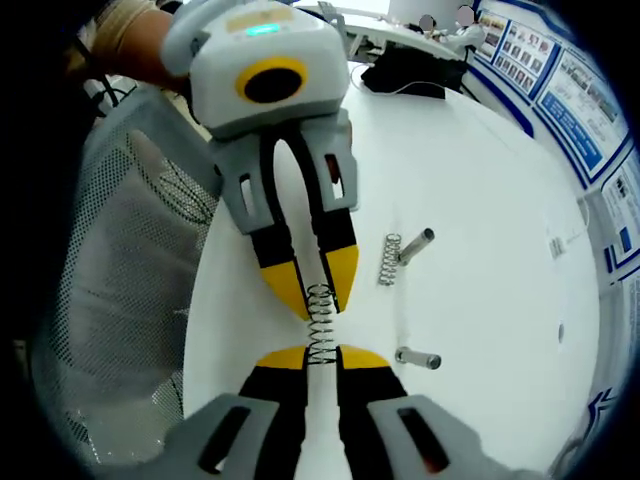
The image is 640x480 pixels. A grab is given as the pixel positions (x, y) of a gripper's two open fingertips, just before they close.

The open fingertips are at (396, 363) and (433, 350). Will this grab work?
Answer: Yes

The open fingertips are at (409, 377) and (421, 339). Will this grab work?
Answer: Yes

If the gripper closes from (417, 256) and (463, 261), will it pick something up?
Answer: No

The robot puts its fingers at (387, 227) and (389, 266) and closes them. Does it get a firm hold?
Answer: No

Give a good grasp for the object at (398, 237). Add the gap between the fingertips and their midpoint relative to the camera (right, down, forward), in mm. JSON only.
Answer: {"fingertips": [[410, 232], [413, 264]], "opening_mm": 32, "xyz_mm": [80, 1, 180]}

